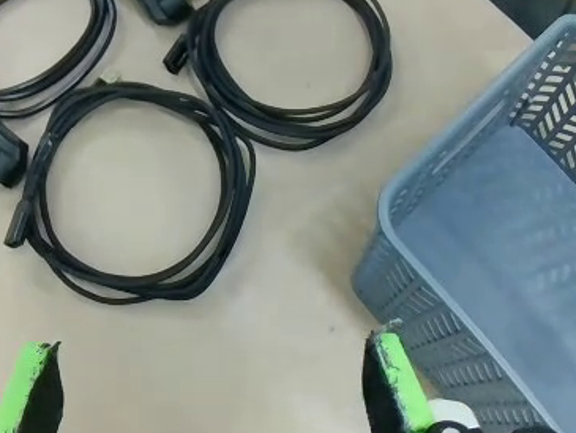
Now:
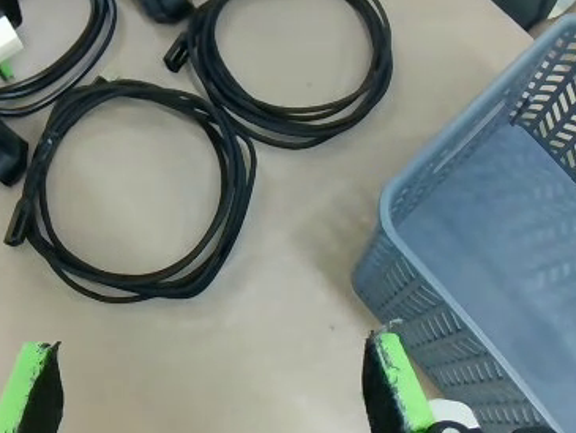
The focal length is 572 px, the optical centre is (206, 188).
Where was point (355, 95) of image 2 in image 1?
[355, 96]
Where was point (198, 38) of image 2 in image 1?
[197, 40]
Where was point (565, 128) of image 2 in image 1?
[565, 129]
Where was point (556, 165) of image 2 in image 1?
[555, 166]
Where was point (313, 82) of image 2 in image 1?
[312, 84]
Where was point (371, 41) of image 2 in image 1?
[371, 43]
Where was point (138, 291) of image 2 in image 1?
[137, 292]
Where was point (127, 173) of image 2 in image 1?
[126, 174]
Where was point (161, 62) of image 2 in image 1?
[161, 64]
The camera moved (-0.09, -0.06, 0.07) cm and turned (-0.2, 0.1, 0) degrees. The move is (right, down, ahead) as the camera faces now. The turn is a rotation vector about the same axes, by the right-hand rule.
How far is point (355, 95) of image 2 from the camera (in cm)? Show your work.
In image 1: (355, 96)
Lens distortion: small
Corrected for the turn = (355, 96) rotated by (0.2, -0.1, 0) degrees = (354, 94)
Shift in x = 354 - 355 = -1 px, too small to triangulate
Depth by eye ~ 41.6 cm
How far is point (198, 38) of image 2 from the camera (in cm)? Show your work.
In image 1: (197, 40)
Lens distortion: small
Corrected for the turn = (197, 40) rotated by (0.2, -0.1, 0) degrees = (196, 38)
Shift in x = 196 - 198 = -2 px, too small to triangulate
Depth by eye ~ 44.4 cm
